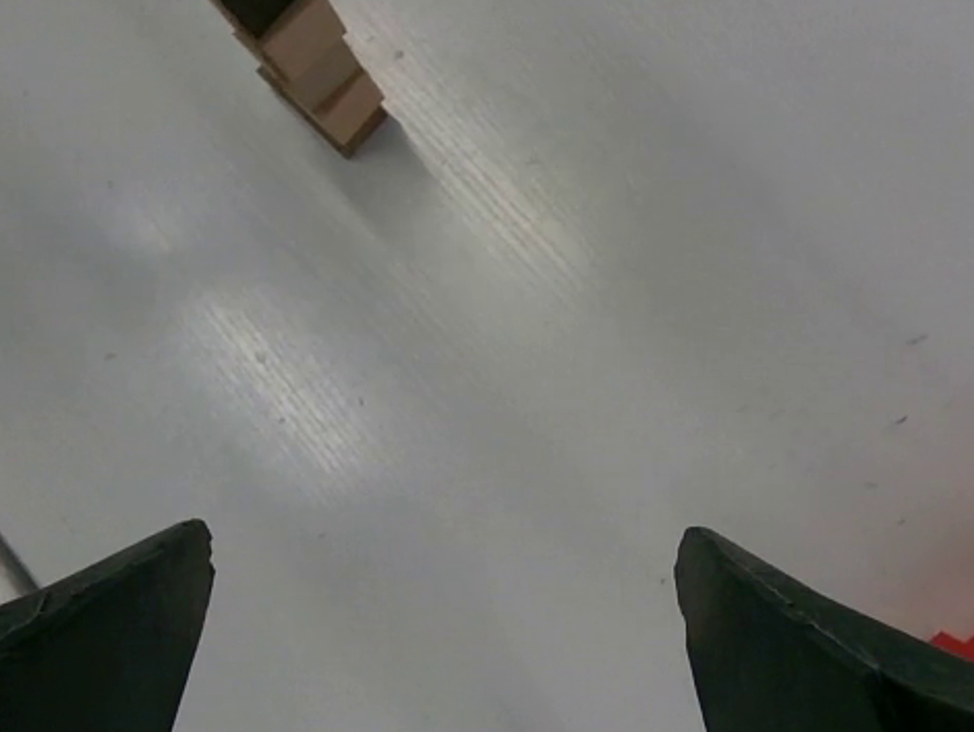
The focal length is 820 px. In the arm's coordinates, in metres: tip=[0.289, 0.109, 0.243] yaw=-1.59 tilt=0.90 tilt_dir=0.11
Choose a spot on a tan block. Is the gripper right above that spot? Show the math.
Tan block: at (309, 30)
Spot straight below the gripper: (549, 488)
Error right in the image ≈ -0.080 m
Error up in the image ≈ 0.174 m
Image right, in the arm's axes = (cos(yaw), sin(yaw)) = (cos(-1.59), sin(-1.59)) = (-0.019, -1.000)
Image up, in the arm's axes = (-sin(yaw), cos(yaw)) = (1.000, -0.019)
Move = error right × image right + error up × image up = -0.080 × (-0.019, -1.000) + 0.174 × (1.000, -0.019) = (0.176, 0.077) m
Goal = tip + move = (0.289, 0.109) + (0.176, 0.077) = (0.465, 0.186) m
Length of the move = √(0.176² + 0.077²) = 0.192 m
Lined up (within 0.02 m)? 0.192 ≥ 0.02, so no
